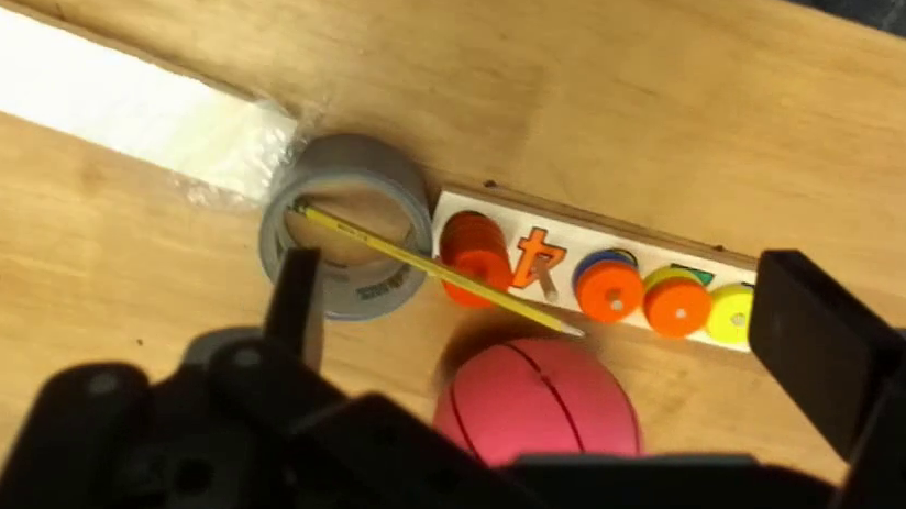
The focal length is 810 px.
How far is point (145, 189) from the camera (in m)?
0.461
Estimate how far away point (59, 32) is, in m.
0.402
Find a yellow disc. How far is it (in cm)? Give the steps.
Pixel: (729, 319)
Edges: (725, 342), (733, 285)
Apparent span = √((733 - 725)² + (342 - 285)²) = 58 px
Real span ≈ 3.5 cm
Depth = focal length × real span / apparent span = 810 × 3.5 / 58 = 48.9 cm
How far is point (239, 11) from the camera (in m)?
0.428
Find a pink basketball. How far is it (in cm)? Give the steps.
Pixel: (533, 399)
Edges: (437, 407), (625, 394)
Apparent span = √((625 - 437)² + (407 - 394)²) = 188 px
Real span ≈ 10.3 cm
Depth = focal length × real span / apparent span = 810 × 10.3 / 188 = 44.4 cm
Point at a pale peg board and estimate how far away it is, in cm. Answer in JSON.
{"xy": [577, 236], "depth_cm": 46.6}
